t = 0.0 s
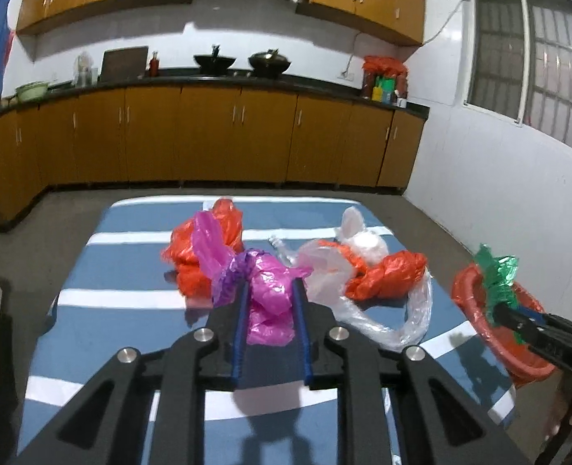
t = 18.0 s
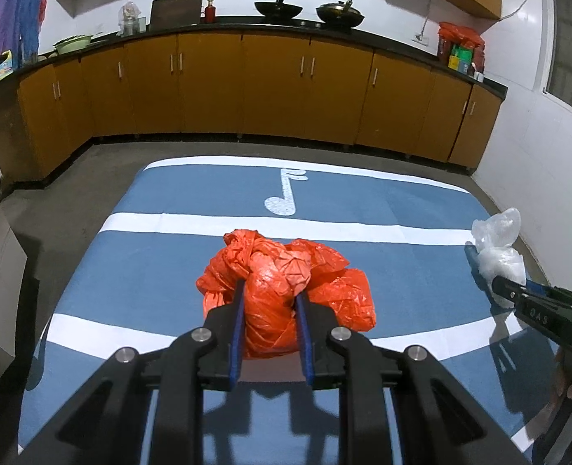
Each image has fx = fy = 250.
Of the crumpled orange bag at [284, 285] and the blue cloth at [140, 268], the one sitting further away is the blue cloth.
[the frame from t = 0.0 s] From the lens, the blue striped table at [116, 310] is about 0.24 m away.
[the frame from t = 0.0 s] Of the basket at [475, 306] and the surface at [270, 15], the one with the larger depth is the surface at [270, 15].
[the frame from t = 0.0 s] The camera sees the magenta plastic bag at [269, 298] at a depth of 0.11 m.
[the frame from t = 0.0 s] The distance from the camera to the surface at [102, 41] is 1.25 m.
